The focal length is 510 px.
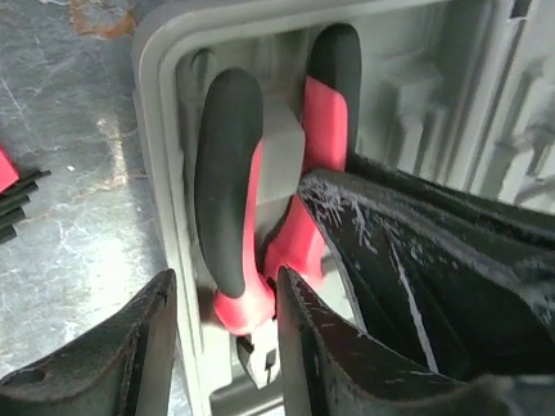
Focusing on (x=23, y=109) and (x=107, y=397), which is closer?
(x=107, y=397)

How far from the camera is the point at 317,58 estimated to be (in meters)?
0.152

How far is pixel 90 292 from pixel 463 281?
12.8 centimetres

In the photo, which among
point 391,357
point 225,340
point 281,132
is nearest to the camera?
point 391,357

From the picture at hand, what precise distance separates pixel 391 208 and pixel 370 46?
57mm

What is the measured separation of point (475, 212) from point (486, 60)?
6.8 centimetres

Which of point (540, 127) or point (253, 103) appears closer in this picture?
point (253, 103)

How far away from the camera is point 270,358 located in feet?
0.719

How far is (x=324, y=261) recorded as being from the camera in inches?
8.10

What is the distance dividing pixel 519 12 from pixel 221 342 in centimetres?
16.7

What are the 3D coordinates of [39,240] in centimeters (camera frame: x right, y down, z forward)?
(-7.9, 1.1, 16.0)

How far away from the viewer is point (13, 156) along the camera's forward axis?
140 mm

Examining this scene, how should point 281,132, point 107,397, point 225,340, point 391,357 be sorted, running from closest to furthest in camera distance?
point 107,397
point 391,357
point 281,132
point 225,340

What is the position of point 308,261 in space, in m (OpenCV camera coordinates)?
(0.012, 0.020, 0.193)

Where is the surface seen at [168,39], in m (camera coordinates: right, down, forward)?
(-0.026, -0.041, 0.120)

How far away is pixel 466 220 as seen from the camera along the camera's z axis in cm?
14.7

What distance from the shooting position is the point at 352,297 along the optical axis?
0.559ft

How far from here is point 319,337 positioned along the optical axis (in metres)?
0.093

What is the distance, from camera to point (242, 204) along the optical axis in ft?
0.471

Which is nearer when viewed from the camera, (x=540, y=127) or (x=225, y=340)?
(x=225, y=340)

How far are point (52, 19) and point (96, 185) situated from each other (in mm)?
53

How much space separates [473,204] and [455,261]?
2.2cm

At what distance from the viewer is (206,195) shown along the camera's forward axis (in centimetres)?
14.1
